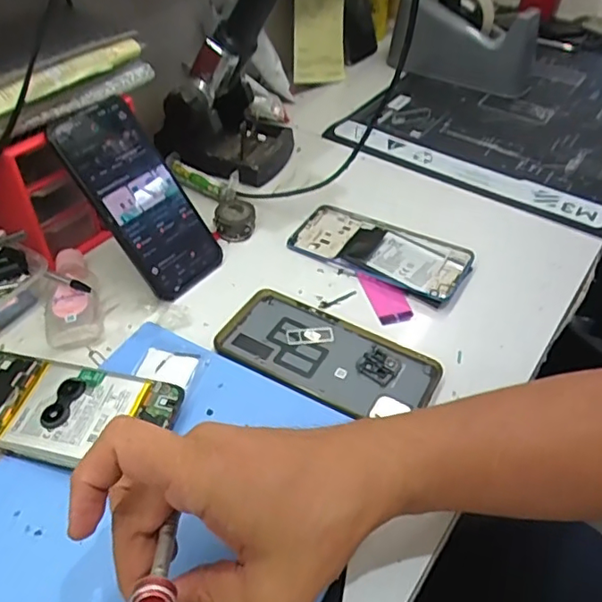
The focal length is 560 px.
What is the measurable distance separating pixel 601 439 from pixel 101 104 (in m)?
0.441

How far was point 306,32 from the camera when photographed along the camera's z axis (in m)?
0.813

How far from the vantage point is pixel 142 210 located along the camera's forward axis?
480 mm

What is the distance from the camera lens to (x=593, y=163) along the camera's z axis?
25.58 inches

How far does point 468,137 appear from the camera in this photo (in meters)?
0.704

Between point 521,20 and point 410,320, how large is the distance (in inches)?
22.80

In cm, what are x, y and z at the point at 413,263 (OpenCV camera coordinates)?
(10.4, -3.5, 51.6)

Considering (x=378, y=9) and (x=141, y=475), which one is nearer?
(x=141, y=475)

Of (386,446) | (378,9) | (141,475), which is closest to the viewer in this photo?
(141,475)

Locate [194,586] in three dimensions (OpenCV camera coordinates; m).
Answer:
(-0.050, 0.133, 0.262)

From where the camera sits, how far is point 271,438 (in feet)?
0.879

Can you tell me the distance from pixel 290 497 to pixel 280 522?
1.1 centimetres

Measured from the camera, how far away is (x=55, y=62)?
438mm

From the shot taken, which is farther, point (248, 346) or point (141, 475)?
point (248, 346)

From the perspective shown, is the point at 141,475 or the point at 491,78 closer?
the point at 141,475

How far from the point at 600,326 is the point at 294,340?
876 millimetres

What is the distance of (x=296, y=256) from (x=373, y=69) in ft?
1.605

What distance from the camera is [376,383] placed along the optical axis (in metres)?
0.422

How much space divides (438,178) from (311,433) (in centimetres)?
44.0

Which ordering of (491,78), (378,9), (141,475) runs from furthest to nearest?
(378,9) → (491,78) → (141,475)

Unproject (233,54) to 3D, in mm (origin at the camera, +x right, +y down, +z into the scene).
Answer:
(-67, -246, 563)

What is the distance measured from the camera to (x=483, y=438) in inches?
11.36

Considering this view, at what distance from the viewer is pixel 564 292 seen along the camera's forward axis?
497 mm
